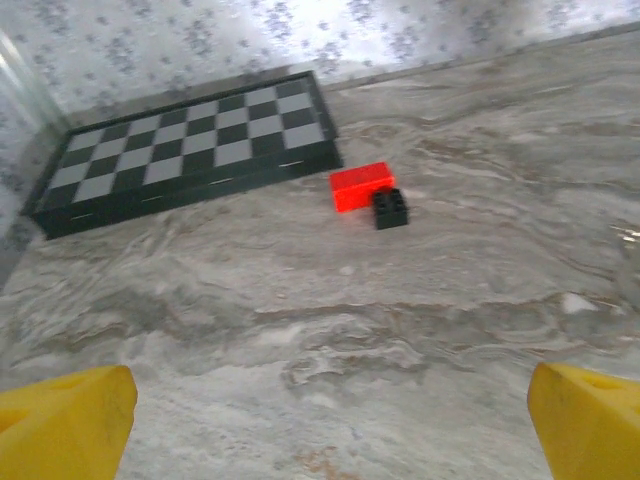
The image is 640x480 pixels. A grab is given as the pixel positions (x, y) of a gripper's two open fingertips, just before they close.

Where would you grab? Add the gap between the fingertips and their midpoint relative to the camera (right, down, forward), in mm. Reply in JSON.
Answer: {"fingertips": [[324, 209], [414, 199]], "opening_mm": 89, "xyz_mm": [44, -36, 390]}

